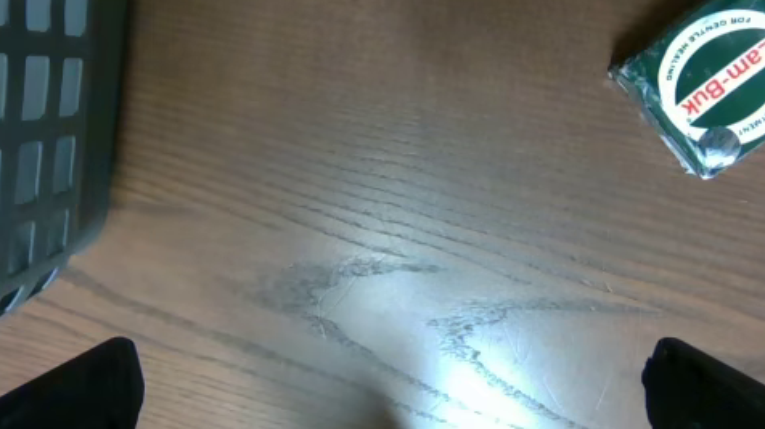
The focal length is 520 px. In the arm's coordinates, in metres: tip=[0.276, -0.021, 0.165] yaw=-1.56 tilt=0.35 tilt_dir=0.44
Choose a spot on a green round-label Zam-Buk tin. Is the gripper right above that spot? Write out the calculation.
Green round-label Zam-Buk tin: pixel (732, 73)
Spot straight below the gripper: (436, 204)
Gap right in the picture ~ 0.123 m
Gap up in the picture ~ 0.066 m
Picture right, in the arm's axes = (cos(yaw), sin(yaw)) = (cos(-1.56), sin(-1.56)) = (0.011, -1.000)
Picture up, in the arm's axes = (-sin(yaw), cos(yaw)) = (1.000, 0.011)
Move = gap right * picture right + gap up * picture up = 0.123 * (0.011, -1.000) + 0.066 * (1.000, 0.011) = (0.067, -0.122) m
Target = tip + move = (0.276, -0.021) + (0.067, -0.122) = (0.343, -0.143) m
Distance to move = sqrt(0.067**2 + (-0.122)**2) = 0.139 m
Lined up (within 0.02 m)? 0.139 >= 0.02, so no
